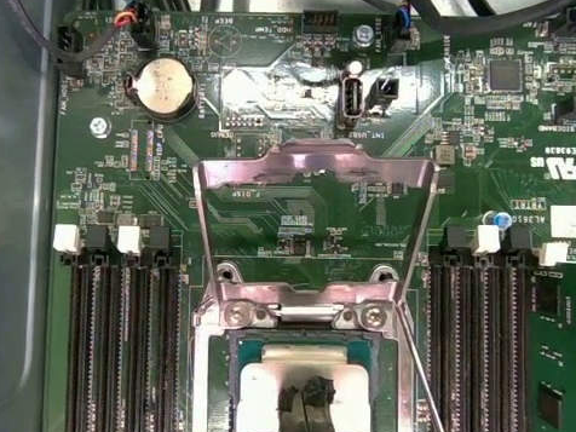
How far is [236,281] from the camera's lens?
6.64 inches

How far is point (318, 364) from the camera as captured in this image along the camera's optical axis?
0.528 feet

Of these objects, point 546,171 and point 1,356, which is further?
point 546,171

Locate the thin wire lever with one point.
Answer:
(422,382)

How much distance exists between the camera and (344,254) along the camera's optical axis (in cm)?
17.1

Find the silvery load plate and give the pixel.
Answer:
(312, 157)

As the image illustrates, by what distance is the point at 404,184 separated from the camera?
0.558ft

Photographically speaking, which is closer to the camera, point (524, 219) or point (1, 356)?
point (1, 356)

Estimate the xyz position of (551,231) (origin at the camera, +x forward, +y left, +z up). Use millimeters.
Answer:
(174, -94, -6)

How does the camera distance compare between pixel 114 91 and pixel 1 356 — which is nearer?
pixel 1 356

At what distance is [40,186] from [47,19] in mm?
59

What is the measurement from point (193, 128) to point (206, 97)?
0.013 metres

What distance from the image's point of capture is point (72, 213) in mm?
169

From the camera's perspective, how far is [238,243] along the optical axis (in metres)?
0.170

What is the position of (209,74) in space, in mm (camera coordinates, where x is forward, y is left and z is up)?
(174, 29, 52)

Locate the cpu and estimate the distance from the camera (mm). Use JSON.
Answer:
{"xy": [258, 397], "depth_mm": 159}

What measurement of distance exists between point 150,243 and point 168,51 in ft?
0.237

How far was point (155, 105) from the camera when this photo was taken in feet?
0.546

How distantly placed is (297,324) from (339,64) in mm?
95

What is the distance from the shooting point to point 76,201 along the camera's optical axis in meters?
0.170

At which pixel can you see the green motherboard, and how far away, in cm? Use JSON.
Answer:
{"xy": [288, 108], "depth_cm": 17.4}
